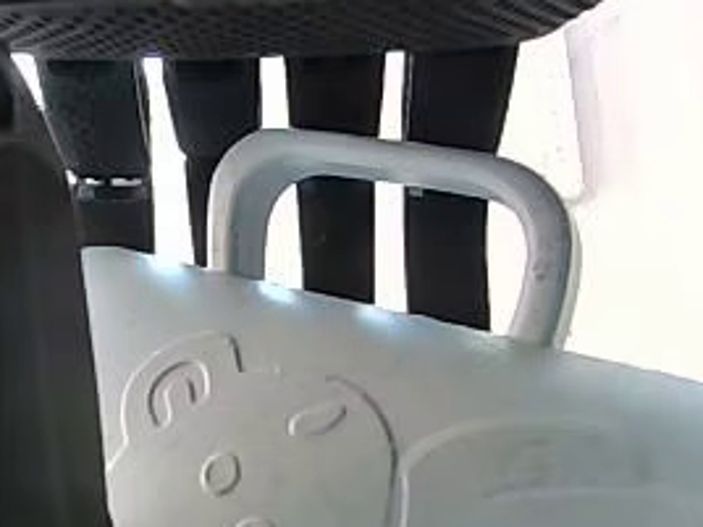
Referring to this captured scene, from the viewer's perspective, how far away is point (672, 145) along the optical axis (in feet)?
2.599

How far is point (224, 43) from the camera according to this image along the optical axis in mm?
79

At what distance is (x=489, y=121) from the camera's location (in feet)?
0.346

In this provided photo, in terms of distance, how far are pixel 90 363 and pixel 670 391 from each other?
0.054m

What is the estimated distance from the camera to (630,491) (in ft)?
0.239

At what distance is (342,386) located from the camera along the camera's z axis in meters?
0.081

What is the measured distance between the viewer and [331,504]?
0.248 ft

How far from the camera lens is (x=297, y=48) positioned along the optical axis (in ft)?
0.291

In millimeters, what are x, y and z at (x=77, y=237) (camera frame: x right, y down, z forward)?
(-22, -2, 61)

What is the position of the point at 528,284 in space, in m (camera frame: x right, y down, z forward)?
(0.022, 0.003, 0.104)

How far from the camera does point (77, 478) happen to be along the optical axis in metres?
0.058

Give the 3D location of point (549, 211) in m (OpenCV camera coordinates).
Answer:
(0.025, -0.006, 0.106)

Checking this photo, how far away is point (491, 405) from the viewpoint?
0.079 meters
